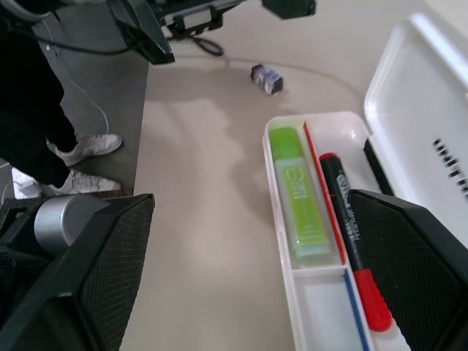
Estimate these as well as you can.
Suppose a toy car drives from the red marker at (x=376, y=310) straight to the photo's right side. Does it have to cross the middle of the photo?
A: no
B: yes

A: no

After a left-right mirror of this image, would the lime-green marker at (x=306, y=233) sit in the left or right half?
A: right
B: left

B: left

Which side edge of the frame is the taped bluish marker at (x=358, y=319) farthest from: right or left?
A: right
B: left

B: left

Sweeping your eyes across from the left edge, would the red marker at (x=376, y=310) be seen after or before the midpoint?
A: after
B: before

A: after

